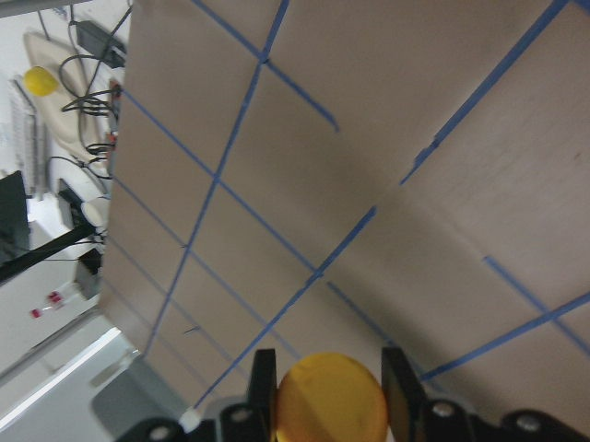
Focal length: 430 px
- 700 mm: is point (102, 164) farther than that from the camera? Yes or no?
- Yes.
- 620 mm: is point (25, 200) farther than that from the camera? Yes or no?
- Yes.
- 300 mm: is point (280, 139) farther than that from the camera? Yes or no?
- Yes.
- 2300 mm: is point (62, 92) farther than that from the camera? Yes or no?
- No.
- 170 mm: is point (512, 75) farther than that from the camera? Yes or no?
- Yes.
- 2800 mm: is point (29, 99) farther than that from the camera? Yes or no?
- No.
